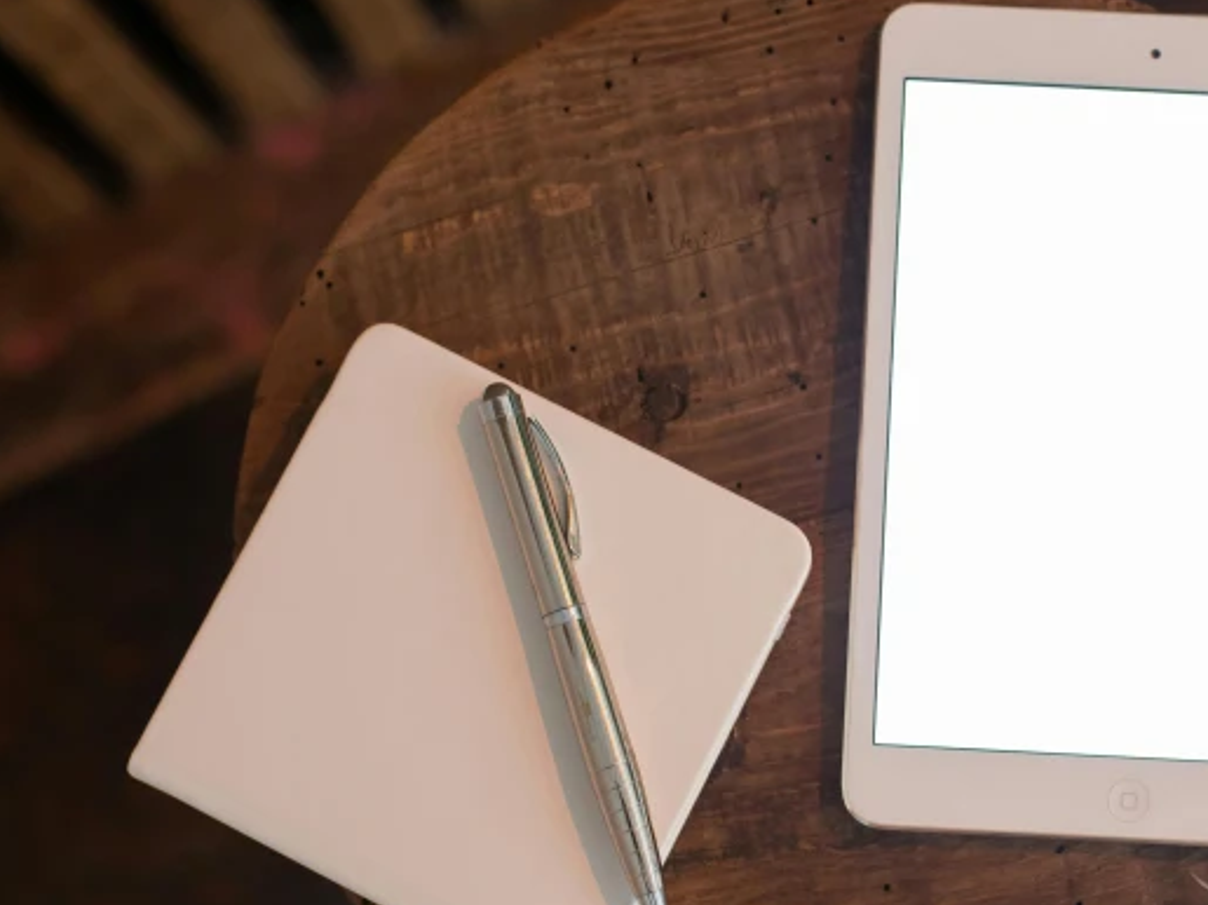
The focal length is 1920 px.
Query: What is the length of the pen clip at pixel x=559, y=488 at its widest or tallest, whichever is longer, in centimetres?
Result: Maybe 3.6 centimetres.
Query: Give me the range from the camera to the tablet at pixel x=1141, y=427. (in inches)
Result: Estimated at 18.8 inches.
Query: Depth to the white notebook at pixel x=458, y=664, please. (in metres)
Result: Looks like 0.459 metres.
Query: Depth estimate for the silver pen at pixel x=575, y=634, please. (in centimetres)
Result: Around 45.3 centimetres.
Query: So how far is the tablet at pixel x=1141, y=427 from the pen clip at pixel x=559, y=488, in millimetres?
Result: 145 millimetres or so.
